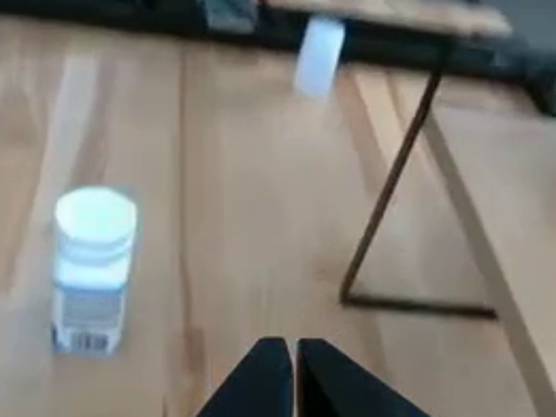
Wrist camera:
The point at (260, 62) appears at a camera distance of 665 mm.
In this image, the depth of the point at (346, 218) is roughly 510 mm.
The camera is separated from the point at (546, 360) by 232 mm.
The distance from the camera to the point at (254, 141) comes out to 561 mm.
